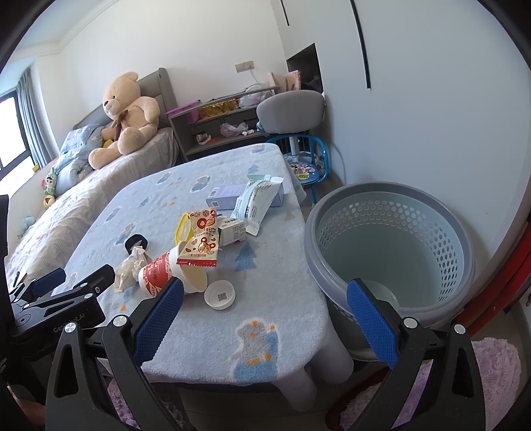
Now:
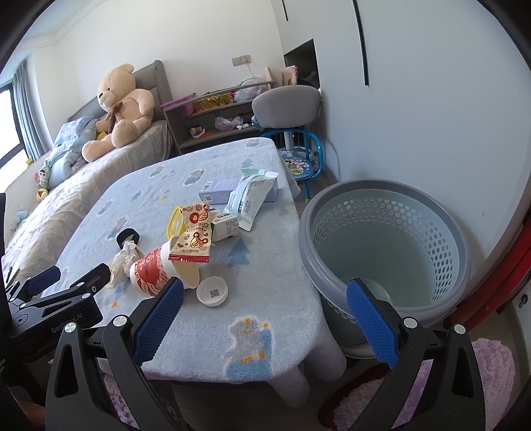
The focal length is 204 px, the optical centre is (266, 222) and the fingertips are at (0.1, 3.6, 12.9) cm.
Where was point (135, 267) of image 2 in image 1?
[144, 271]
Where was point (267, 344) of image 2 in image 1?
[274, 346]
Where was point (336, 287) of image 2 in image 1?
[341, 289]
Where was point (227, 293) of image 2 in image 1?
[234, 297]
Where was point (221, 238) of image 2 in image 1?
[228, 243]
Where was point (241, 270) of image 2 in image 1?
[248, 274]
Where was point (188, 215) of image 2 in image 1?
[195, 220]
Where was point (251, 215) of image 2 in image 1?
[257, 219]
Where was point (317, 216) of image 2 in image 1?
[322, 220]
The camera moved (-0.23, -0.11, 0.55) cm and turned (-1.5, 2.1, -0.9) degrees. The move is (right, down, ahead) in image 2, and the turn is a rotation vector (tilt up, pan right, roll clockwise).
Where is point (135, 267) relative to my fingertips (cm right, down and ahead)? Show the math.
Match in image 1: (144, 271)
Lens distortion: too large to triangulate
Depth by eye ~ 22.6 cm
Right of the camera ~ -17.3 cm
Down from the camera ~ 6.0 cm
Offset = (right, down, depth) - fingertips = (-17.3, 6.0, 22.6) - (0.1, 3.6, 12.9) = (-17.4, 2.4, 9.7) cm
Would closing now pinch that exact spot? no
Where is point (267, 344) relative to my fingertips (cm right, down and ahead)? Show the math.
Match in image 1: (274, 346)
Lens distortion: too large to triangulate
Depth by eye ~ 18.6 cm
Right of the camera ~ 0.2 cm
Down from the camera ~ 12.8 cm
Offset = (right, down, depth) - fingertips = (0.2, 12.8, 18.6) - (0.1, 3.6, 12.9) = (0.1, 9.2, 5.7) cm
Would closing now pinch that exact spot? no
